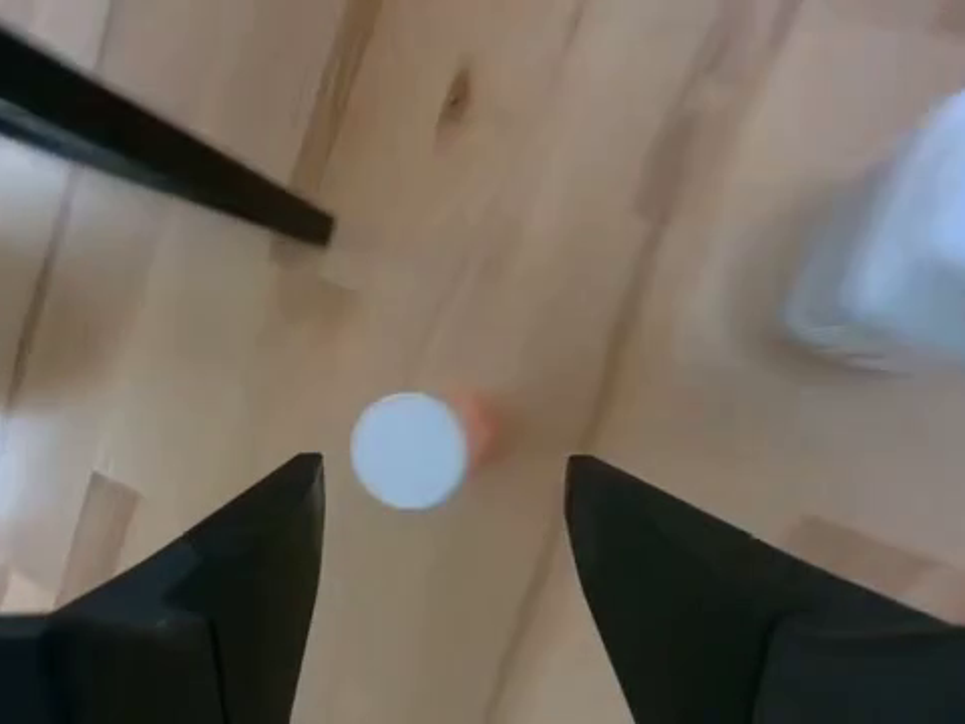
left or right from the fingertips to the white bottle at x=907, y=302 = right
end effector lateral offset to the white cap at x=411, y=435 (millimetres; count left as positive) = 5
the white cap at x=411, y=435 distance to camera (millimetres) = 145
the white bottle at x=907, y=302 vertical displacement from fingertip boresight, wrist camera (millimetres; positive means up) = 29
